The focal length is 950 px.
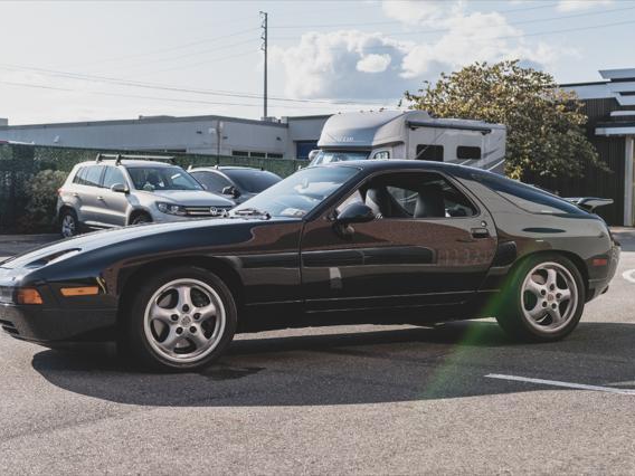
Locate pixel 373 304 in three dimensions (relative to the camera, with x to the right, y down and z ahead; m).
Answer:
(0.40, 0.47, 6.69)

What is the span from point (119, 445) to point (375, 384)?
1865 mm

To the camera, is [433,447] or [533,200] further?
[533,200]

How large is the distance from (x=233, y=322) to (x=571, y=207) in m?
3.13

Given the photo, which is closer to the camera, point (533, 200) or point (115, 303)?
point (115, 303)

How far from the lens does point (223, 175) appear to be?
765 inches

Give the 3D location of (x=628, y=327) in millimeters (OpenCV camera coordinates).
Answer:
(2716, 785, 8275)

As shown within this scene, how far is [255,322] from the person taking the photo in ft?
21.0

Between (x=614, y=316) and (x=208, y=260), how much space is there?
4.54 m

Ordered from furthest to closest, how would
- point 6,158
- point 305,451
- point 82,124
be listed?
point 82,124 > point 6,158 > point 305,451

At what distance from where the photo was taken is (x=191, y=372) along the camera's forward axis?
6158 mm

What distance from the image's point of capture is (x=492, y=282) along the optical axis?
23.4ft

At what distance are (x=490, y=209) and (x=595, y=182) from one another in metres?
32.5

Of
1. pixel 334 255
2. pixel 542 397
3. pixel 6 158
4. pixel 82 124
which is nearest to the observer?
pixel 542 397

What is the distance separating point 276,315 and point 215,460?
229 cm

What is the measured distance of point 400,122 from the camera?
57.2ft

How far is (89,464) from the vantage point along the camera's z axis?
13.6 feet

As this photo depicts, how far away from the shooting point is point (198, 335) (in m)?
6.17

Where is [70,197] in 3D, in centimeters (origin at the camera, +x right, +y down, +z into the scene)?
(-488, -81, 1879)

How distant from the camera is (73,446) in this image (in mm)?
4425

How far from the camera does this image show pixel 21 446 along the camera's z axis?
14.5 ft

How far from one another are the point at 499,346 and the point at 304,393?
226 cm
